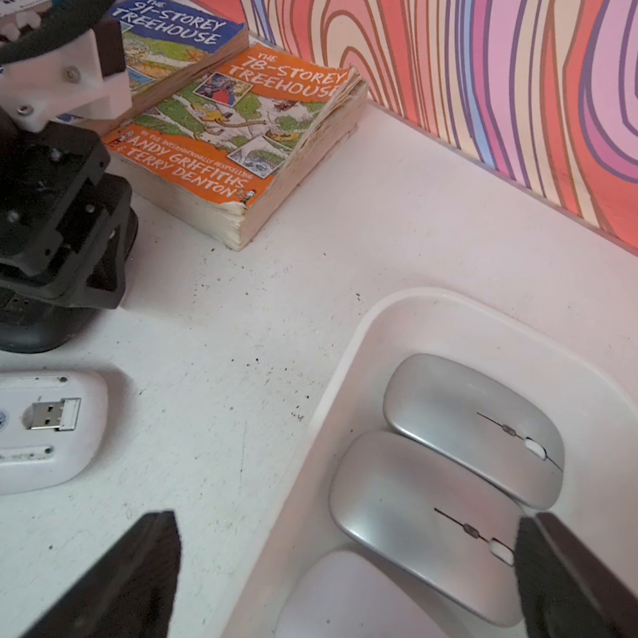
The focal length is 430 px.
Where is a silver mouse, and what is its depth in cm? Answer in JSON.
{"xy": [448, 407], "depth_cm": 26.3}
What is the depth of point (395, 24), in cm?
43.5
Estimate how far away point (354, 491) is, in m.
0.23
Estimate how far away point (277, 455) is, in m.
0.24
